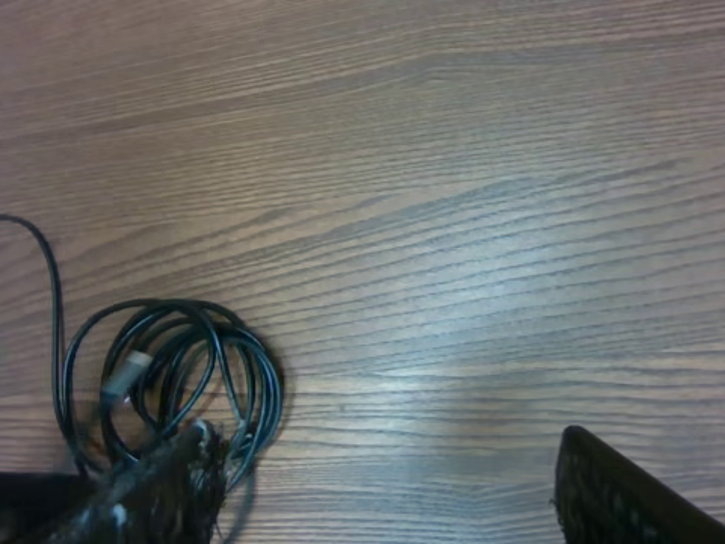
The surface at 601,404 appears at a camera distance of 11.3 in.
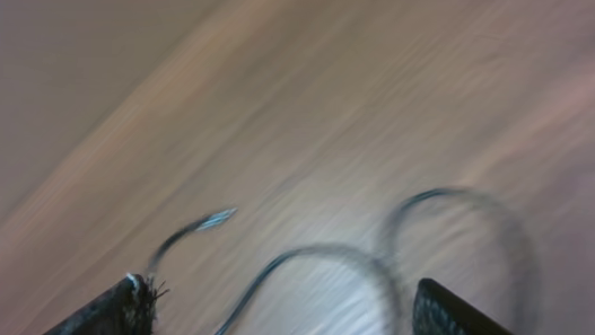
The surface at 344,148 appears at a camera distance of 14.3 in.
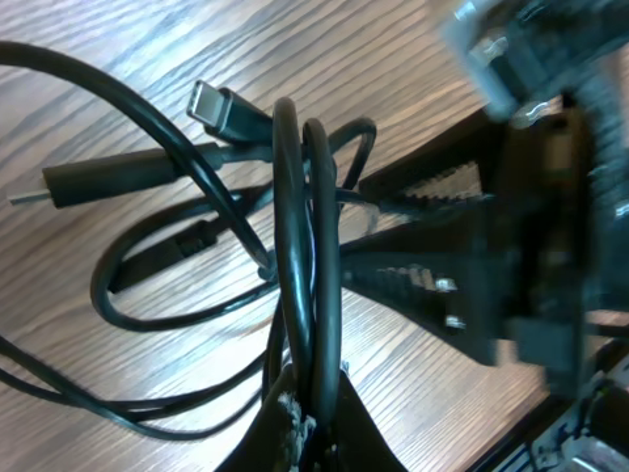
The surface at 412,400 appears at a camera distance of 15.3 in.
